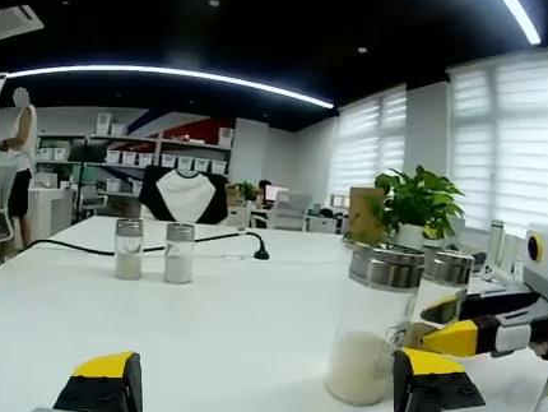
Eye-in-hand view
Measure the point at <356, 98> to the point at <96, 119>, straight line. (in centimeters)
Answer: roughly 475.3 cm
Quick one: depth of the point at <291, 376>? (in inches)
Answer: Depth: 7.5 in.
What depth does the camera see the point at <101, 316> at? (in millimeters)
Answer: 228 mm from the camera.
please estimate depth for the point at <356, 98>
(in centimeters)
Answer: The point at <356, 98> sits about 389.3 cm away.
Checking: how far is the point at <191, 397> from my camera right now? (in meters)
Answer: It's 0.147 m away.
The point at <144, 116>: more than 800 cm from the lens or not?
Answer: no
